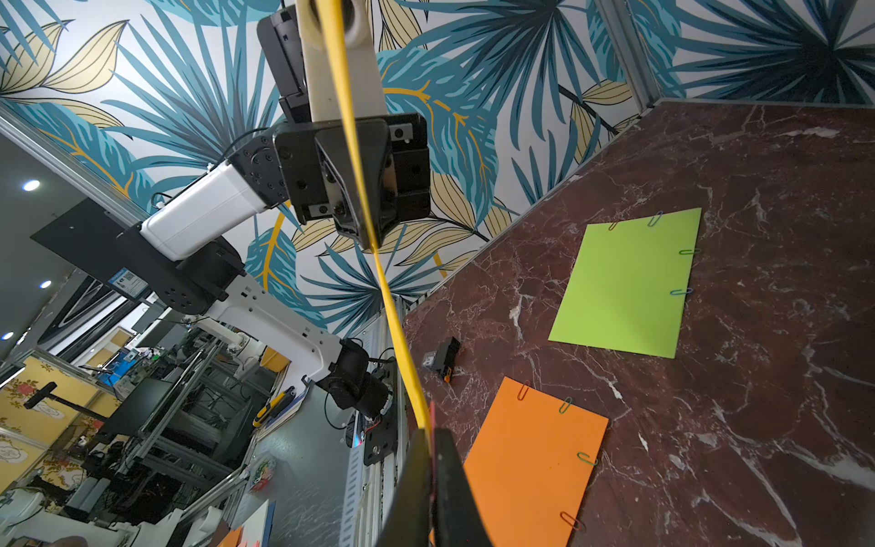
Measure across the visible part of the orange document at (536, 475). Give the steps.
True size ≈ 14.3 cm
Edge pixels: (470, 450), (583, 494)
Apparent size = √((583 − 470)² + (494 − 450)²) = 121 px
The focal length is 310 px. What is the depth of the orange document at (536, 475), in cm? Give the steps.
Depth = focal length × true size ÷ apparent size = 310 × 14.3 ÷ 121 = 36.6 cm
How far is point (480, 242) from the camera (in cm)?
80.8
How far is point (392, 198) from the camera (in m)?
0.21
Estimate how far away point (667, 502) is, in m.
0.26
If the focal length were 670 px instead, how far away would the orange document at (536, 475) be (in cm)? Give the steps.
Depth = focal length × true size ÷ apparent size = 670 × 14.3 ÷ 121 = 79.2 cm
